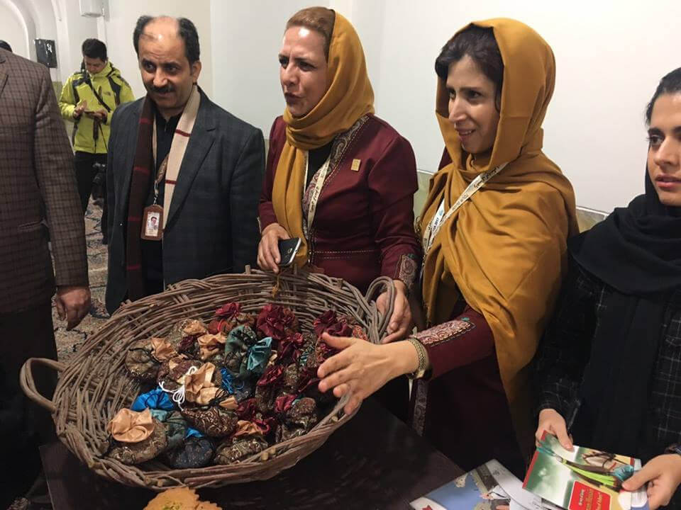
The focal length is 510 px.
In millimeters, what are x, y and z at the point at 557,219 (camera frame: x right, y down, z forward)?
(439, -71, 1028)

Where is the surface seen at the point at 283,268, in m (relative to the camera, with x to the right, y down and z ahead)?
(-0.14, 0.03, 1.25)

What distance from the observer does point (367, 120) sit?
1448 millimetres

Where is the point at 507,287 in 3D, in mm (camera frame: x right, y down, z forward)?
(320, 62, 971)

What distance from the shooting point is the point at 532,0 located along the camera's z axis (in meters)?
1.83

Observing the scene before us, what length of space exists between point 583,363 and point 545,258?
23cm

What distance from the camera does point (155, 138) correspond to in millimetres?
1657

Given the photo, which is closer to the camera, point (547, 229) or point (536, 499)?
point (536, 499)

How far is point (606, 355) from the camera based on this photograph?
0.95 m

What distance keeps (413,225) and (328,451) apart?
29.3 inches

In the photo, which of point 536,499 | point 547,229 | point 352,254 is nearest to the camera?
point 536,499

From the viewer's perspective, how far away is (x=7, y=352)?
4.85 ft

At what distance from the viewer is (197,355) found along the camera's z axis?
105cm

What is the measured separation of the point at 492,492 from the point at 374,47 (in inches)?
94.8

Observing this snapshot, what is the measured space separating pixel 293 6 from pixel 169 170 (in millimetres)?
1910

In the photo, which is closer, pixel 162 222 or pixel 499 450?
pixel 499 450

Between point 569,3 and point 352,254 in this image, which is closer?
point 352,254

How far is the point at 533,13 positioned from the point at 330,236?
1167mm

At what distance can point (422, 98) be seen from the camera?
2.51m

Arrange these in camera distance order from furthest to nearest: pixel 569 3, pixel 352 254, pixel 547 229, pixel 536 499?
pixel 569 3 > pixel 352 254 > pixel 547 229 > pixel 536 499

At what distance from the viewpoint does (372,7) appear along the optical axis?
8.68 ft

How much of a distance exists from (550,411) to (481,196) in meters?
0.46

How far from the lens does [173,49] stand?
5.07 feet
